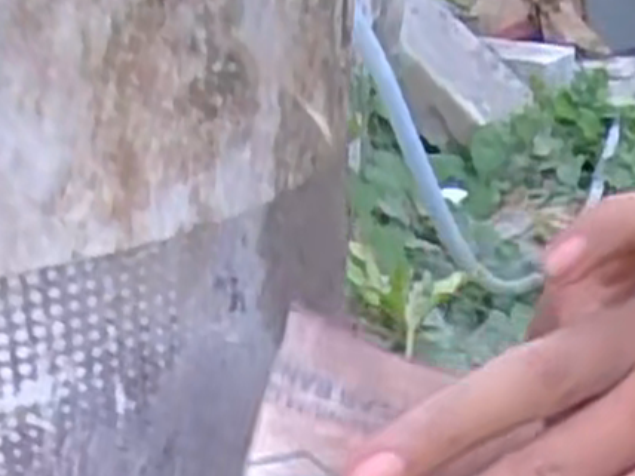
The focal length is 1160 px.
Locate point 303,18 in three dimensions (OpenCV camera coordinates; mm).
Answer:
(-4, -57, 309)

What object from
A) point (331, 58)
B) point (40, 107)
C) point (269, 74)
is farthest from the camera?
point (331, 58)

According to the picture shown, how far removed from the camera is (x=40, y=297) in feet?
0.887

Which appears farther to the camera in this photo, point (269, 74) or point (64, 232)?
point (269, 74)

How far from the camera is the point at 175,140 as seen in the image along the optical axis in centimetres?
27.9

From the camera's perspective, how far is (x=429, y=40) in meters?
2.126

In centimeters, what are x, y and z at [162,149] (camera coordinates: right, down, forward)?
(-3.7, -2.1, 27.7)

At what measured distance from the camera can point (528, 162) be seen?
207.4 cm

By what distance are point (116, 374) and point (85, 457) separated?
0.92 inches

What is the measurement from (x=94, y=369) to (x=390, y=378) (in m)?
0.078

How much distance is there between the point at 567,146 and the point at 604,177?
153mm

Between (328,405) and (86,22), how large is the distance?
11.0 centimetres

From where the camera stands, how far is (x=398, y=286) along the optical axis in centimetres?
103.8

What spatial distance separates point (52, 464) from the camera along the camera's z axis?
0.288m

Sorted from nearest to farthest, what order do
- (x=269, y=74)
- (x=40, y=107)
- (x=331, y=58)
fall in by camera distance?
(x=40, y=107)
(x=269, y=74)
(x=331, y=58)

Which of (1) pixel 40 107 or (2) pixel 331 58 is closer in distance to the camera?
(1) pixel 40 107

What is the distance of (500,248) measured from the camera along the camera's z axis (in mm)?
1689

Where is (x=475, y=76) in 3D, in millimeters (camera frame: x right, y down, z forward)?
(294, -299, 2182)

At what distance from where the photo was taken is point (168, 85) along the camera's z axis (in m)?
0.273

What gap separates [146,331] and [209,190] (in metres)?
0.039

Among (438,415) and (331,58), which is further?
(331,58)

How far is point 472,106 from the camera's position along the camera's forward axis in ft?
6.976
